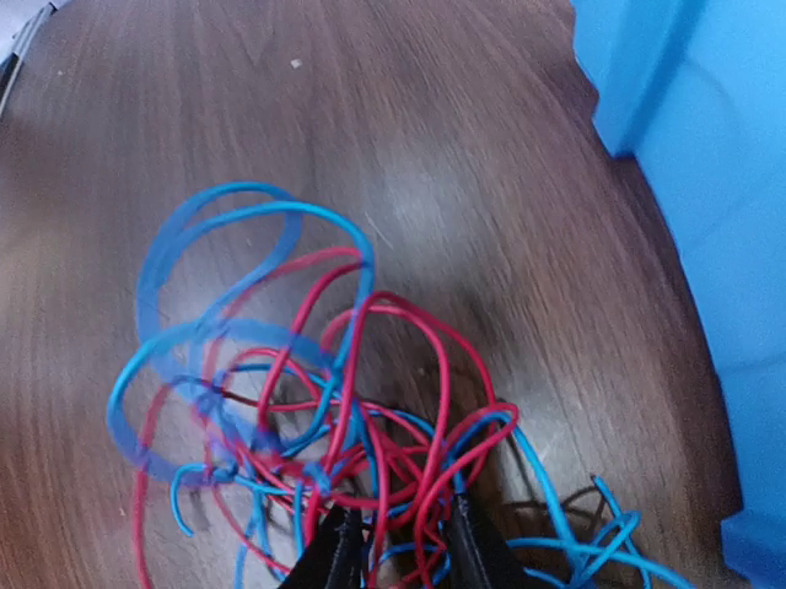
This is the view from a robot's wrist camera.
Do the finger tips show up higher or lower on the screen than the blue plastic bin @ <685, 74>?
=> Lower.
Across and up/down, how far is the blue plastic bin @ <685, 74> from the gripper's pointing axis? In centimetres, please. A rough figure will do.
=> Right by 7 cm, up by 11 cm.
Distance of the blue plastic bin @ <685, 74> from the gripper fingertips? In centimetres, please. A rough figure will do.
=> 13 cm.
